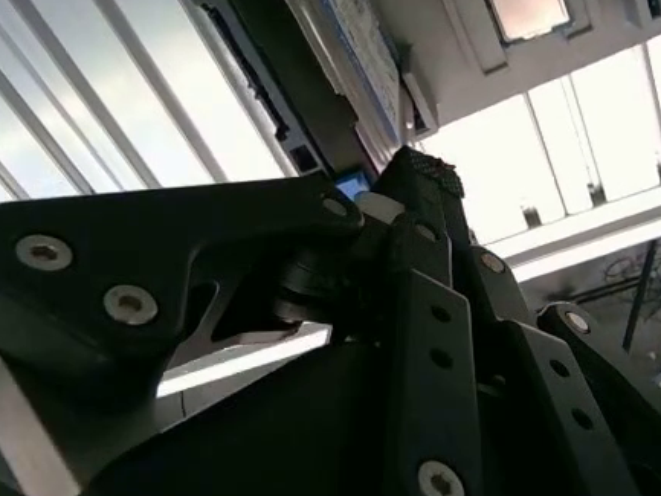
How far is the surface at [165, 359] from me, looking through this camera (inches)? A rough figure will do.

3 inches

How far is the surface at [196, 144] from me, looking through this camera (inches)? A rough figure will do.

14 inches

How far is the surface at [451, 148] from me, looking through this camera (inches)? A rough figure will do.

13 inches

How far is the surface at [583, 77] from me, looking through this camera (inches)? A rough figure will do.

12 inches

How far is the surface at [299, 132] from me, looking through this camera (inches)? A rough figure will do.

7 inches

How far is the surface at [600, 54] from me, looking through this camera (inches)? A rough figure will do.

11 inches

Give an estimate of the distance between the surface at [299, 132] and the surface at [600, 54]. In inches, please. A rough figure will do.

8 inches

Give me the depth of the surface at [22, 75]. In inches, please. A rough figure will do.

13 inches

